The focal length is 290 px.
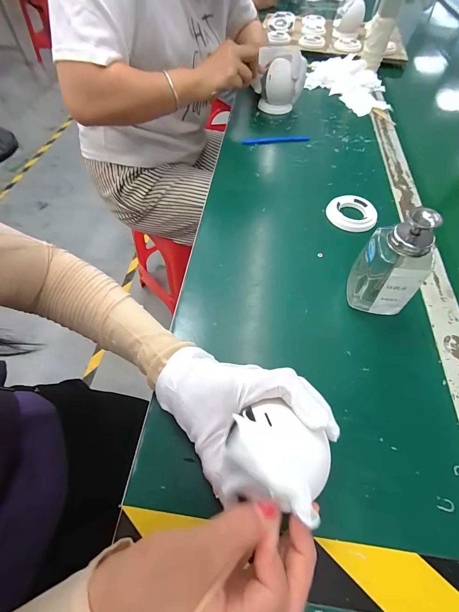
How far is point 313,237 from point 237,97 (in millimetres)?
434

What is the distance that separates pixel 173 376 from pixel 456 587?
263 mm

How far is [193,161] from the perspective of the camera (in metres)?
0.787

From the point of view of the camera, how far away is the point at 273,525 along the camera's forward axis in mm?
167

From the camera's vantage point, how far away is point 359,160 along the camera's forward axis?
0.525m

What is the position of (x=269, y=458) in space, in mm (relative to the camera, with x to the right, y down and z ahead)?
(25, 97, 183)

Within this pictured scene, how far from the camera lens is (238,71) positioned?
0.502 meters

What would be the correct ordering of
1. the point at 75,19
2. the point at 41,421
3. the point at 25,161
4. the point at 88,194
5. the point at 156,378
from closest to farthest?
the point at 156,378 < the point at 41,421 < the point at 75,19 < the point at 88,194 < the point at 25,161

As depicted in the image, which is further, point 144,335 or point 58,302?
point 58,302

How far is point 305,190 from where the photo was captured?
46.5cm

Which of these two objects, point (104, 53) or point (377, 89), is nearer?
point (104, 53)

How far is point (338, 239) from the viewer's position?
1.350 ft

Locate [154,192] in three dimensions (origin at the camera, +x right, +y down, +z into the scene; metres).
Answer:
(-0.187, -0.283, 0.713)

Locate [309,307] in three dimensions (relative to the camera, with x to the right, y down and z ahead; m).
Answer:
(0.096, 0.001, 0.347)

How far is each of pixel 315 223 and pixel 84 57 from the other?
43.8 cm

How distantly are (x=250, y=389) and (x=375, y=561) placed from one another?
0.164 metres

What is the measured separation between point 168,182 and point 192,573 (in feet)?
2.366

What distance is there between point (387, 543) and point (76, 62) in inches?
27.39

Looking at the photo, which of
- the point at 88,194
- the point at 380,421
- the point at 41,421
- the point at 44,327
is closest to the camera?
the point at 380,421

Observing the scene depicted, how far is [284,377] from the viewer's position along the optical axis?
0.207m

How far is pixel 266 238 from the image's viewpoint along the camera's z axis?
1.341ft

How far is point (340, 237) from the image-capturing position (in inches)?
16.25

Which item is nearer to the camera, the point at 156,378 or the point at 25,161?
the point at 156,378
